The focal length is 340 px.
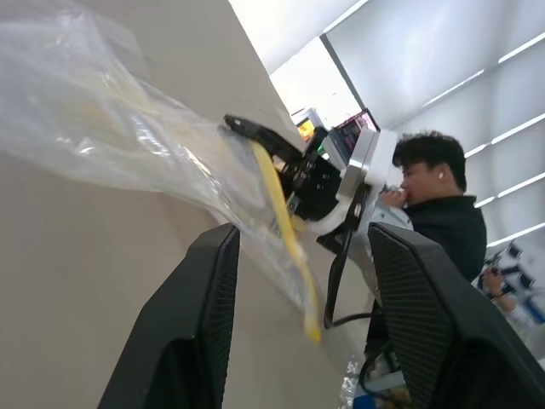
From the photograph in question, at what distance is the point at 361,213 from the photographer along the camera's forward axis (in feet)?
0.809

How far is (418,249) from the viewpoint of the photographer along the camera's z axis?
3.00 inches

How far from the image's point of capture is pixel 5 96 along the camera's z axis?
4.92 inches

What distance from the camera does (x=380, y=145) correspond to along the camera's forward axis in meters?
0.234

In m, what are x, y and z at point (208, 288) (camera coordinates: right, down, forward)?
(-0.013, 0.016, 0.066)

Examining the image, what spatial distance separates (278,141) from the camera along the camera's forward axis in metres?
0.281

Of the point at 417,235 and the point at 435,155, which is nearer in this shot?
the point at 417,235

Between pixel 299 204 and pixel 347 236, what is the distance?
58 mm

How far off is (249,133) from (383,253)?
0.193 m

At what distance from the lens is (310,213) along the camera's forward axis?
0.966 feet

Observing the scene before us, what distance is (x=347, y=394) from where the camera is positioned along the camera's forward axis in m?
0.304

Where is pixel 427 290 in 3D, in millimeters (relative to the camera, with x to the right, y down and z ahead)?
(31, 17, 67)

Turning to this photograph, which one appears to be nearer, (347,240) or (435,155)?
(347,240)

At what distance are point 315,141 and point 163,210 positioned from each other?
146mm

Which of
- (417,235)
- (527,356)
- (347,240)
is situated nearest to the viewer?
(527,356)

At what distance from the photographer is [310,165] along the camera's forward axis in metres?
0.287

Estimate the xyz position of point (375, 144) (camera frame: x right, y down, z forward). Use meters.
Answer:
(0.071, -0.042, 0.234)

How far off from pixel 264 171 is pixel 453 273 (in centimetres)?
19.9

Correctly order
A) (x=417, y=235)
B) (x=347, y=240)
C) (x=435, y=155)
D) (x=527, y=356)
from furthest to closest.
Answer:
1. (x=435, y=155)
2. (x=347, y=240)
3. (x=417, y=235)
4. (x=527, y=356)

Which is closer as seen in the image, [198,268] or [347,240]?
[198,268]

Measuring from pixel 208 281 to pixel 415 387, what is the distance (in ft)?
0.165

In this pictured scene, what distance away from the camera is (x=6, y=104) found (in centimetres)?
12.4

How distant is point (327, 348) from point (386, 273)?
247 mm
